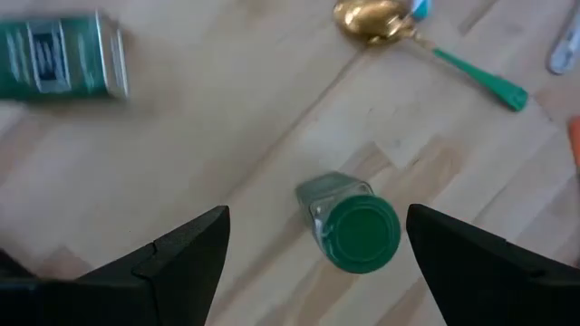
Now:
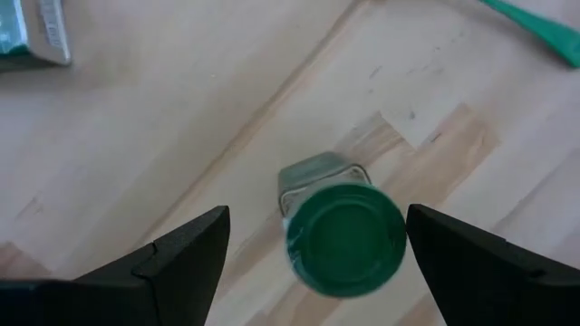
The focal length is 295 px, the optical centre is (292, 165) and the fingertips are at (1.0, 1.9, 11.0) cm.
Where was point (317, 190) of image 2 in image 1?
[343, 199]
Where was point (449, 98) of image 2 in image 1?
[424, 131]
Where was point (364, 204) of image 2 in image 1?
[374, 208]
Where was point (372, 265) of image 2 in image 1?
[379, 250]
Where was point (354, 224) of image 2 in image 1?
[368, 222]
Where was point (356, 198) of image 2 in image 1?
[368, 205]
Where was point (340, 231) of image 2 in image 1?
[358, 227]
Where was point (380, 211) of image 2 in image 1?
[385, 213]
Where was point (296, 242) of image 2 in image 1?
[329, 234]
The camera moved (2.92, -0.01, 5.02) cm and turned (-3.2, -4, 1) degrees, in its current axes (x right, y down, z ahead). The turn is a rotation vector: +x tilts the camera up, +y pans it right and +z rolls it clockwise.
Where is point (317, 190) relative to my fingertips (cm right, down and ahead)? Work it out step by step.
Same point in image 1: (343, 199)
Lens distortion: small
With the camera's turn undone = (343, 199) rotated by (3.2, 4, -1) degrees = (365, 182)
Parallax in x = 365 − 317 = 48 px
Pixels from centre = 365 − 292 = 73 px
Depth = (focal length × move right − pixels from centre × move ahead) ÷ parallax = (295 × 2.92 − 73 × 5.02) ÷ 48 = (861.4 − 366.46) ÷ 48 = 494.94 ÷ 48 = 10.3 cm
Right of the camera = (x − centre x) × depth ÷ focal length = (317 − 292) × 10.3 ÷ 295 = 0.9 cm
Down from the camera = (y − centre y) × depth ÷ focal length = (190 − 165) × 10.3 ÷ 295 = 0.9 cm
Offset = (right, down, depth) − fingertips = (0.9, 0.9, 10.3) − (1.0, 1.9, 11.0) = (-0.1, -1.0, -0.7) cm
Between the fingers? maybe
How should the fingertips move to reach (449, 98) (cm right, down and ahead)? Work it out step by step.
Same point in image 1: (424, 131)
Lens distortion: small, but the parallax is too slight for a reliable depth
Depth ≈ 20.6 cm
Right of the camera ≈ 11.1 cm
Down from the camera ≈ -4.8 cm
Offset = (right, down, depth) − fingertips = (11.1, -4.8, 20.6) − (1.0, 1.9, 11.0) = (10.1, -6.7, 9.6) cm
Between the fingers? no
